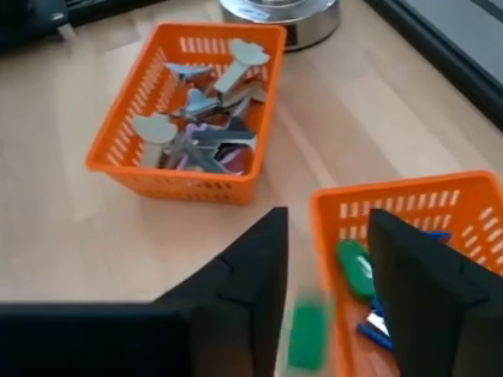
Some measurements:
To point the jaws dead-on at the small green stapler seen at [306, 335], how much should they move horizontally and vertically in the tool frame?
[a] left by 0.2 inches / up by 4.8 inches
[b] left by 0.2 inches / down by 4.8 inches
[b]
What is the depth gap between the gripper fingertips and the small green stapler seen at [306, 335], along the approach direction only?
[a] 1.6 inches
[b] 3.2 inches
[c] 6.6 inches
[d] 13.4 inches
[b]
